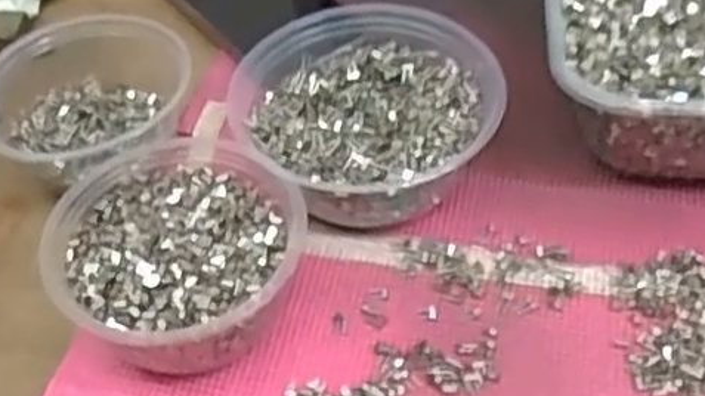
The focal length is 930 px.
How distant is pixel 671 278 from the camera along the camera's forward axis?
44.7 cm

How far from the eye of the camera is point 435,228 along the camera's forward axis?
47.8 centimetres

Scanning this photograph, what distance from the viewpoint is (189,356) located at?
1.331ft

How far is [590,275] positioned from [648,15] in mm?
159

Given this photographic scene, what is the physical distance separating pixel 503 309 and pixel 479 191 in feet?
0.237

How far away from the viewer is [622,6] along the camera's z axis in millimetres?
509

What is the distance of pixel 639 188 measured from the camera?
49.1 centimetres

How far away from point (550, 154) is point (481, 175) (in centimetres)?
4.3

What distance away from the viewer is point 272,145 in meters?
0.459

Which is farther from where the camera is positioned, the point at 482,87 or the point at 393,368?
the point at 482,87

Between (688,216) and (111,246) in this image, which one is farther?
(688,216)

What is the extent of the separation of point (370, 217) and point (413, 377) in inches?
3.38

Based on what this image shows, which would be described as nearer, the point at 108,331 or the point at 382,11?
the point at 108,331

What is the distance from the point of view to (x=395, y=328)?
1.448 feet

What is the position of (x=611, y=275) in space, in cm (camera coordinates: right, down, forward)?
(12.6, 3.8, 45.4)

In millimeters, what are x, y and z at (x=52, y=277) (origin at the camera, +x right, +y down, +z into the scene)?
(-131, 34, 406)

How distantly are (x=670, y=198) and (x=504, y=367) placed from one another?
5.37 inches

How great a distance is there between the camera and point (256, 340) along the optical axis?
1.454ft

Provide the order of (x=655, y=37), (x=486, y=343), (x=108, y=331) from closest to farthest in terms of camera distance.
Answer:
(x=108, y=331), (x=486, y=343), (x=655, y=37)

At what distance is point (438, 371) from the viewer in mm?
423

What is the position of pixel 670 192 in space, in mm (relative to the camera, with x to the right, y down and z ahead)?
(166, -3, 487)

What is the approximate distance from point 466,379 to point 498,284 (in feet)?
0.183

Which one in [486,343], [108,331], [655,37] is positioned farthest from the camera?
[655,37]
